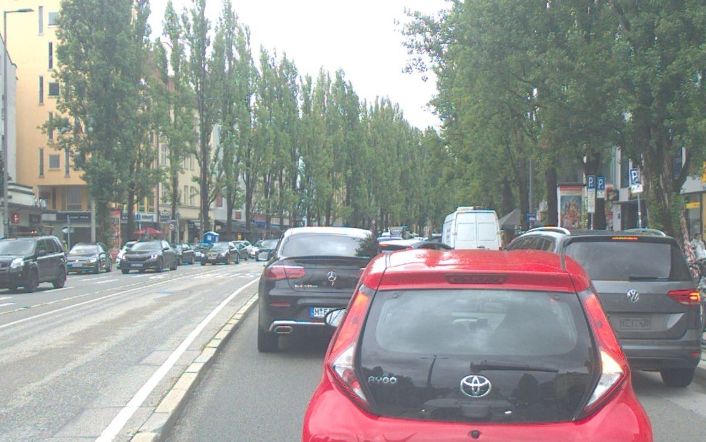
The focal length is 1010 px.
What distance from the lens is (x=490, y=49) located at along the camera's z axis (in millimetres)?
30184

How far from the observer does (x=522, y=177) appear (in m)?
53.6

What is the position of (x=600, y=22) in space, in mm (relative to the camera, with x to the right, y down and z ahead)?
(7780, -5922, 31782)

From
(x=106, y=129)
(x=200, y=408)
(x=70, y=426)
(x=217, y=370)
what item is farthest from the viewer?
(x=106, y=129)

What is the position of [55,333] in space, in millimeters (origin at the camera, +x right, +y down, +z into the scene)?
(-4318, 1555, 14592)

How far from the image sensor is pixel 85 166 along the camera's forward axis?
2979 inches

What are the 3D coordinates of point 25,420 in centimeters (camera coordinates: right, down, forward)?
(-258, 150, 790)

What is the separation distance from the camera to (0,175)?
230 ft

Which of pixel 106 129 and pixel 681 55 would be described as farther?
pixel 106 129

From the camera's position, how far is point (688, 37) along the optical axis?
26714 millimetres

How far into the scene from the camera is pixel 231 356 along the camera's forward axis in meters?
12.8

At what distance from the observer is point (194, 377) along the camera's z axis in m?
10.2

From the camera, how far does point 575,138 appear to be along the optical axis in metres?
31.3

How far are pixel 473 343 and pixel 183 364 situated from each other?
254 inches

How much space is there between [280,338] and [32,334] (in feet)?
13.5

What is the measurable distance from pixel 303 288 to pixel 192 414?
3901 millimetres

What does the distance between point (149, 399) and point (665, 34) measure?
71.4 feet

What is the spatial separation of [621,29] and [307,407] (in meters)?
25.1

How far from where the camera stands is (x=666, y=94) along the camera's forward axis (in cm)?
2762

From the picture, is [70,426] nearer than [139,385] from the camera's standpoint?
Yes

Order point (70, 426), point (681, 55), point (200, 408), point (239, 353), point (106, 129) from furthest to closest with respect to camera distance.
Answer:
point (106, 129), point (681, 55), point (239, 353), point (200, 408), point (70, 426)

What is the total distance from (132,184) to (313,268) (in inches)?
2744

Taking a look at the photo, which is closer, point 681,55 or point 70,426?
point 70,426
